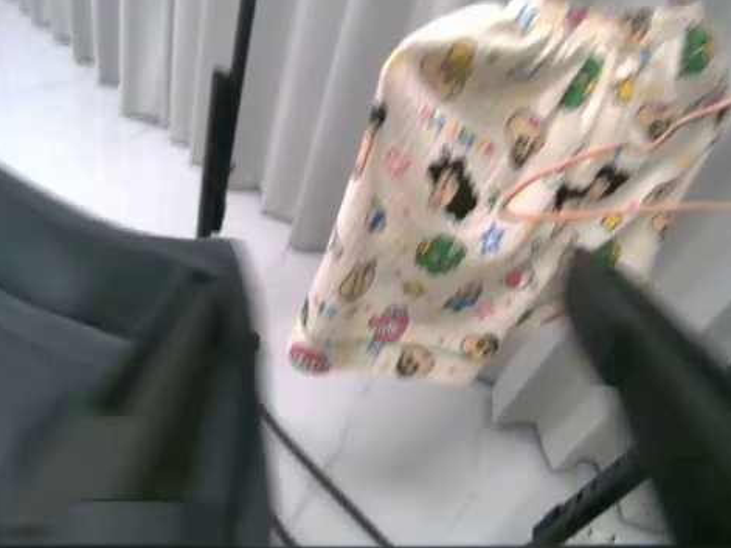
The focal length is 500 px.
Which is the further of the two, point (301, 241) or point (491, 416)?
point (301, 241)

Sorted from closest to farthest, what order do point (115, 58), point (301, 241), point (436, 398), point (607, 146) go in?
point (607, 146) < point (436, 398) < point (301, 241) < point (115, 58)

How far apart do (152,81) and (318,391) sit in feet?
4.460

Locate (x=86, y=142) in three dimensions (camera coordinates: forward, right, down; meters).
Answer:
(1.737, -0.974, -0.461)

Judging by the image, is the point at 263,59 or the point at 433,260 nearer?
the point at 433,260

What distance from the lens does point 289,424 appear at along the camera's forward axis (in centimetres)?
117.2

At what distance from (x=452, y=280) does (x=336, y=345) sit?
0.135 metres

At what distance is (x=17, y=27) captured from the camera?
2.205 metres

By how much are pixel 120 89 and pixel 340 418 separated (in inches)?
60.17

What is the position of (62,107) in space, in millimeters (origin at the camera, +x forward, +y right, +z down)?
(1846, -1125, -618)

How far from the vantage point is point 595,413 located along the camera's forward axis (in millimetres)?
1178

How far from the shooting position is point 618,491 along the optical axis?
555 millimetres

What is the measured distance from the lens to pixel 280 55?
1.465m

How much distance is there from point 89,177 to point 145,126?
0.403 meters

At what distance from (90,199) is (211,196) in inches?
35.63

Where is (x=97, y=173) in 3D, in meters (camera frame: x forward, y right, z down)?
(1.635, -0.880, -0.331)

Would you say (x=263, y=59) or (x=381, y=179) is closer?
(x=381, y=179)

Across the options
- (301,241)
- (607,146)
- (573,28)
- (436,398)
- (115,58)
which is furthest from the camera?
(115,58)

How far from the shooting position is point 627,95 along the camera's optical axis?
454 mm

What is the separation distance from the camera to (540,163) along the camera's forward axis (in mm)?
464

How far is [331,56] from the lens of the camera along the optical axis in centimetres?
136.5

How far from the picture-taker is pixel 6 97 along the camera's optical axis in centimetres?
179.6

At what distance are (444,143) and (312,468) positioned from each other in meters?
0.881
